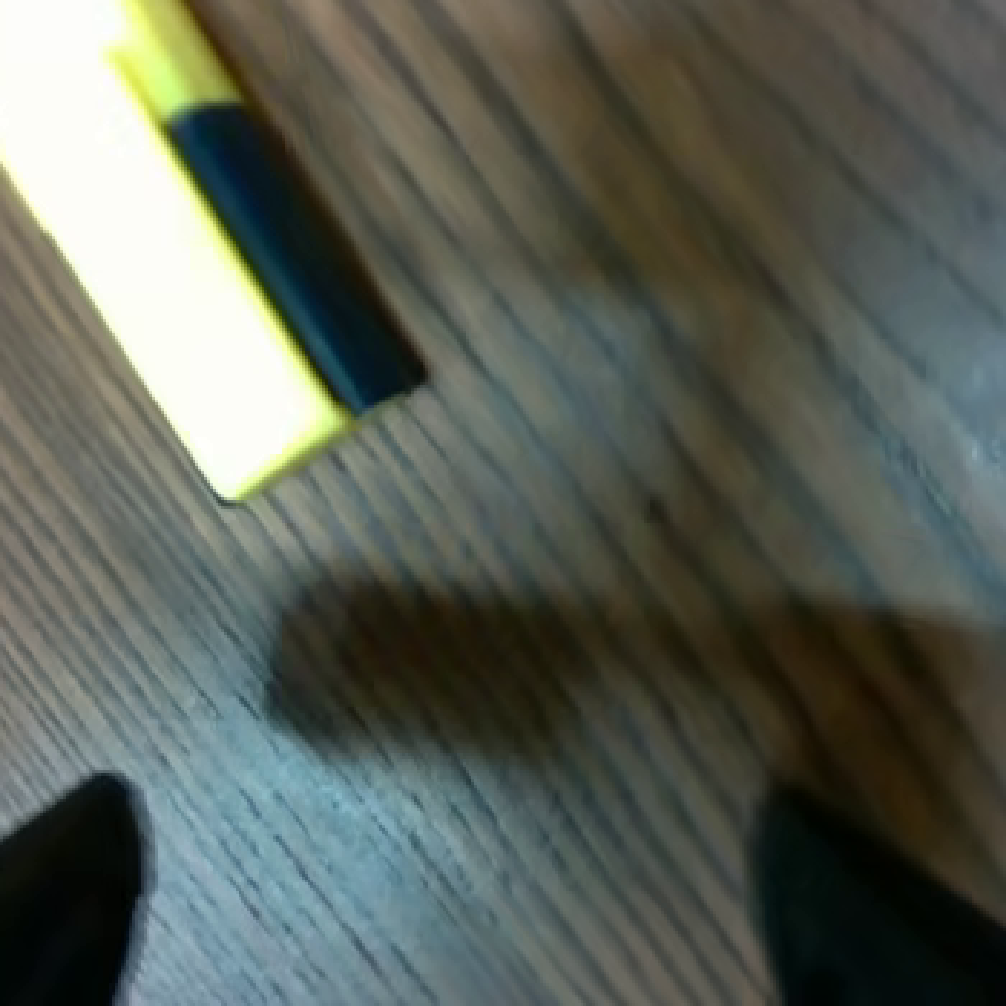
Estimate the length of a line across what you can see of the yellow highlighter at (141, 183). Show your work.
Actual size ≈ 2.7 cm
Opposite edges: (54, 241), (252, 112)
Size in pixels = √((252 − 54)² + (241 − 112)²) = 236 px
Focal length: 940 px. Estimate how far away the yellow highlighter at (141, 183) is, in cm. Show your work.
Depth = focal length × actual size / size in pixels = 940 × 2.7 / 236 = 10.8 cm
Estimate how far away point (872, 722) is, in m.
0.094
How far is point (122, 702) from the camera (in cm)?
11.8
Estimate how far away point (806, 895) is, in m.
0.080
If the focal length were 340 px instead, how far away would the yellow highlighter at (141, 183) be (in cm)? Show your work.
Depth = focal length × actual size / size in pixels = 340 × 2.7 / 236 = 3.9 cm
